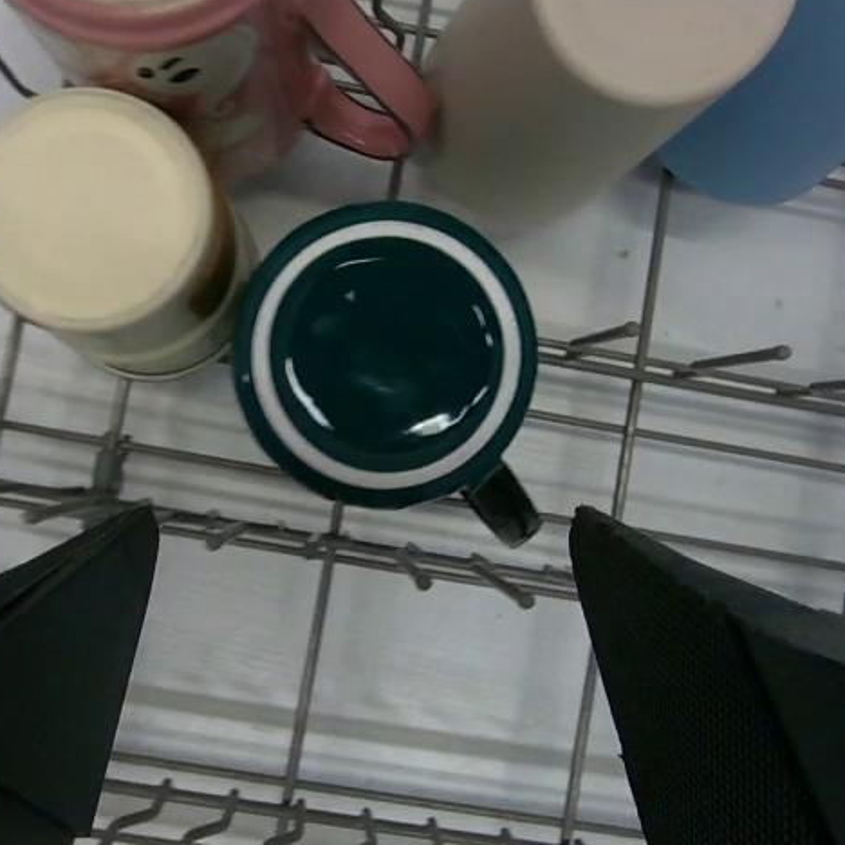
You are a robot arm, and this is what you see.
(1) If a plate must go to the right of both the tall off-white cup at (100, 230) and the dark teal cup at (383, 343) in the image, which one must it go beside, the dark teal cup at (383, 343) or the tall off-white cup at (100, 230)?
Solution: the dark teal cup
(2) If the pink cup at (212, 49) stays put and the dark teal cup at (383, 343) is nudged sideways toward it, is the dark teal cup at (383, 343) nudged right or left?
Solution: left
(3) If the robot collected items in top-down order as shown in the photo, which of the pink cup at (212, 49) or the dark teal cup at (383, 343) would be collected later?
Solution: the dark teal cup
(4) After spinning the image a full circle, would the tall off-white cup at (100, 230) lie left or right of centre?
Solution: left
